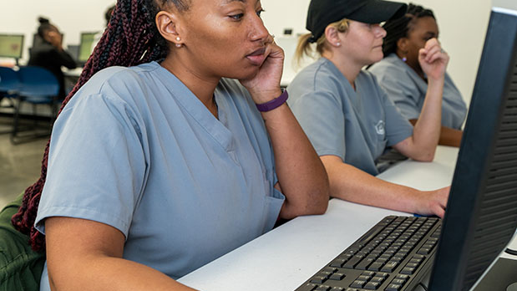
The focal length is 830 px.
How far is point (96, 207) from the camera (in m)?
1.459
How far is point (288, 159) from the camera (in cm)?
191.3
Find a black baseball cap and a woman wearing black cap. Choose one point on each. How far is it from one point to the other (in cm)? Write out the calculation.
Black baseball cap: pixel (348, 7), depth ≈ 240.4 cm
Woman wearing black cap: pixel (362, 100), depth ≈ 249.3 cm
Gap across the image ≈ 27.4 cm
Depth gap = 249.3 − 240.4 = 8.9 cm
Distance = √(gap across the image² + depth gap²) = √(27.4² + 8.9²) = 28.8 cm
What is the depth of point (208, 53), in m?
1.734
